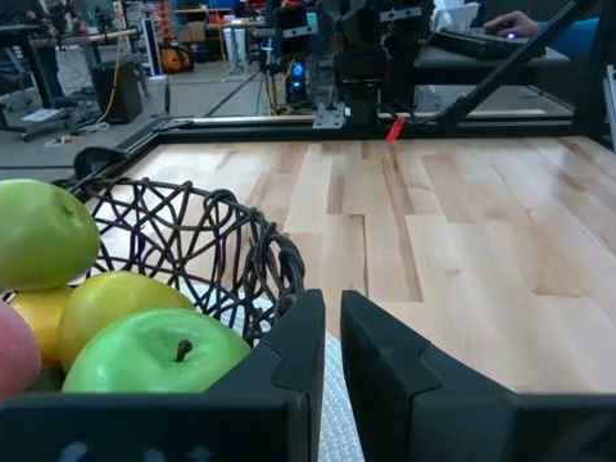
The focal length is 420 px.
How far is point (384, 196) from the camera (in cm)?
53.1
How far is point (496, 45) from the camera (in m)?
1.037
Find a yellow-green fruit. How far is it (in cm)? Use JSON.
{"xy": [116, 294], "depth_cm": 24.3}
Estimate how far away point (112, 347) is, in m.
0.178
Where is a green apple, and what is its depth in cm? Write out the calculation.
Position in the image: (30, 229)
Edge pixels: (31, 180), (31, 290)
Size in pixels = 290 - 180 = 110 px
Physical size: about 7.4 cm
Depth = focal length * physical size / size in pixels = 420 * 7.4 / 110 = 28.3 cm
